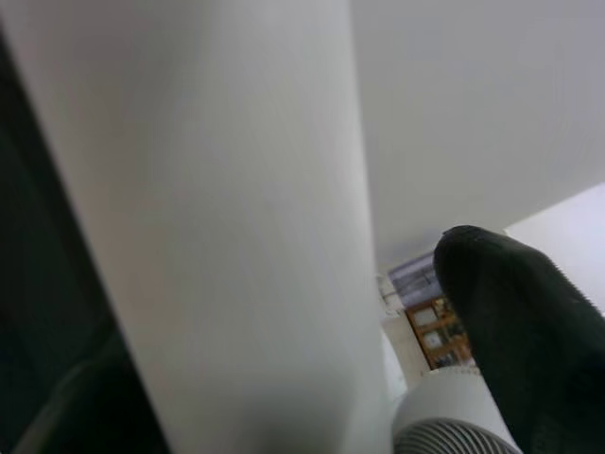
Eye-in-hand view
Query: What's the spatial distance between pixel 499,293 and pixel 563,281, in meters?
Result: Straight line: 0.011 metres.
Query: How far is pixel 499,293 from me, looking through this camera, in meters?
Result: 0.075 metres or so.
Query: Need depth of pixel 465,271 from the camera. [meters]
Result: Looks like 0.087 metres.
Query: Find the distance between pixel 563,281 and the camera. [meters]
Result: Estimated at 0.067 metres.
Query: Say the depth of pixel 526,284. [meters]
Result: Estimated at 0.068 metres.
